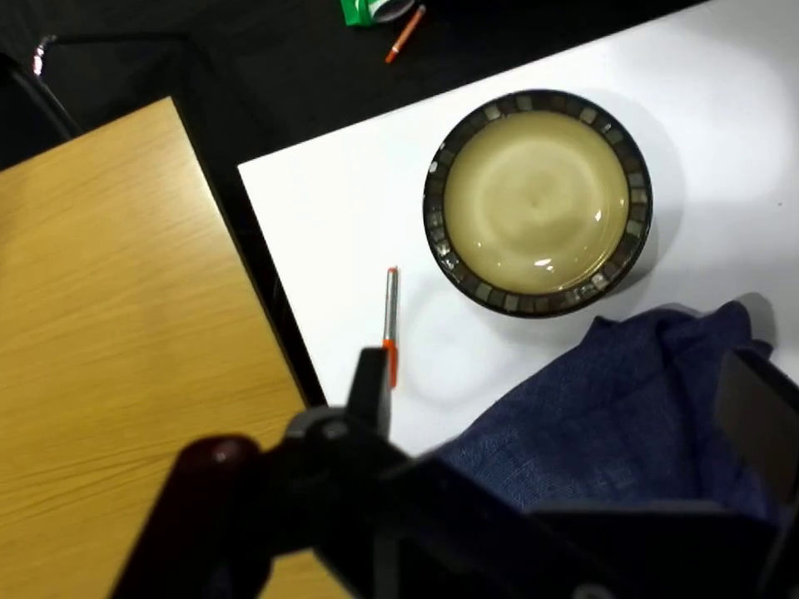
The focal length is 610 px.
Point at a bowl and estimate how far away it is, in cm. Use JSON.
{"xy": [537, 204], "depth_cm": 58.8}
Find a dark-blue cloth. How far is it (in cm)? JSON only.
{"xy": [607, 416], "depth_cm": 60.1}
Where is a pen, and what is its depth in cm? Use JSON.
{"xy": [390, 324], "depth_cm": 64.3}
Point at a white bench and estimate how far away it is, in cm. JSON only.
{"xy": [333, 209], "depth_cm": 61.9}
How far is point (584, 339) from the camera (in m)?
0.622
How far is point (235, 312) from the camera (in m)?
0.648
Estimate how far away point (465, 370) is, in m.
0.649
